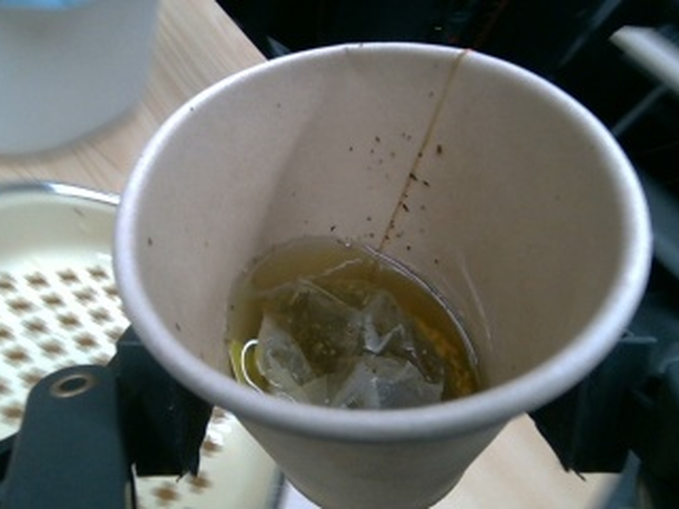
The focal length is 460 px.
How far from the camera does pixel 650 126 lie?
169.2cm

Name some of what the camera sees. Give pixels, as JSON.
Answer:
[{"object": "used tea bag", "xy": [344, 344]}, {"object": "paper cup", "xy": [380, 255]}]

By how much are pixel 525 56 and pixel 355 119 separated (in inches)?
71.57

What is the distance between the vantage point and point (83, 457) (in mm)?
53

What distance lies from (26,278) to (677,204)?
80.20 inches

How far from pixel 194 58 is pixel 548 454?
1.704 feet

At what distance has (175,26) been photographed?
1.762ft

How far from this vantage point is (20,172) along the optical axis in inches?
12.92

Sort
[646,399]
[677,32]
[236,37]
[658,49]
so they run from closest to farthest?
[646,399]
[236,37]
[658,49]
[677,32]

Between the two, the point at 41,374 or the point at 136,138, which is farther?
the point at 136,138

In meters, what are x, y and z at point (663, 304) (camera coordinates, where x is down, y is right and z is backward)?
(0.202, 1.313, -1.920)

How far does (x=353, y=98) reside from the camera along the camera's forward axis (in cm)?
9.4

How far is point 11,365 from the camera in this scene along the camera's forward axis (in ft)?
0.515

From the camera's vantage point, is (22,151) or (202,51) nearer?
(22,151)

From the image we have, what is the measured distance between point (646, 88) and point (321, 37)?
1.131 meters

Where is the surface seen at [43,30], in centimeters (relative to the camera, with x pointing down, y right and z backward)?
(-13.2, -17.5, -26.2)

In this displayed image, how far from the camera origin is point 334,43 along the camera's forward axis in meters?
1.698

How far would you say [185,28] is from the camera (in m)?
0.543
